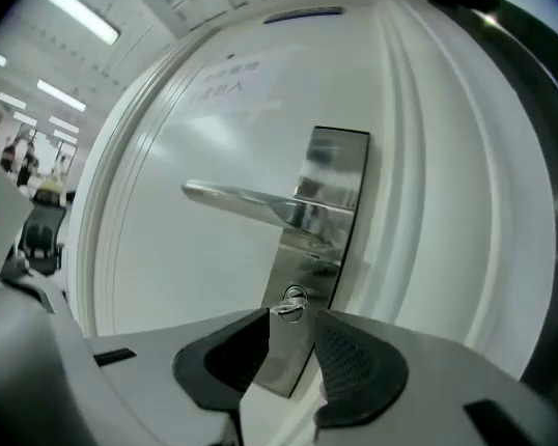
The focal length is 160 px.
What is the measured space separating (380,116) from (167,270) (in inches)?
14.95

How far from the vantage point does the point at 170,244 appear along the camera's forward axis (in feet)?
0.743

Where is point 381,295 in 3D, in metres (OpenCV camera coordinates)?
(0.080, 0.056, 0.101)

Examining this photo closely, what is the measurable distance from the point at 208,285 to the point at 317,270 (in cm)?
14.3

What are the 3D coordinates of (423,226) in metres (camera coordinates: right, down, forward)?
(0.114, 0.001, 0.095)

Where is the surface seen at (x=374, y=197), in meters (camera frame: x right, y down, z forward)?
(0.097, -0.027, 0.142)

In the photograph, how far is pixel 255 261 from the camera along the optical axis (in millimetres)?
172

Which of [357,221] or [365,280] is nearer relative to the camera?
[365,280]

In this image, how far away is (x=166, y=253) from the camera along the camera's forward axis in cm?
22.7

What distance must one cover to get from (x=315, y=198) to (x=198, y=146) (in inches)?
9.18

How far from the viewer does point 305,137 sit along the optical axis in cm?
18.4

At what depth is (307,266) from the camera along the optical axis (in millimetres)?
144

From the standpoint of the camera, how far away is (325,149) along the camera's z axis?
0.168m

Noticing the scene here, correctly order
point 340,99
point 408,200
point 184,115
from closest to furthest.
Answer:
point 408,200, point 340,99, point 184,115

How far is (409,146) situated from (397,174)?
3.5 centimetres

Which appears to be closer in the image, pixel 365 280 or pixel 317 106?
pixel 365 280

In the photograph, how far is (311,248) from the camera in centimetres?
14.6

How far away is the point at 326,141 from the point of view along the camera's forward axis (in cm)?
17.0

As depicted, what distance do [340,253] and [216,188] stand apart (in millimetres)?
124

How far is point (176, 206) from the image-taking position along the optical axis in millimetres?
238

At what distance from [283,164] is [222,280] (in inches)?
6.40

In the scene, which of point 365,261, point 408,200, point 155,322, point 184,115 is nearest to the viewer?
point 408,200

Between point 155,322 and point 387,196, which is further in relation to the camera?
point 155,322
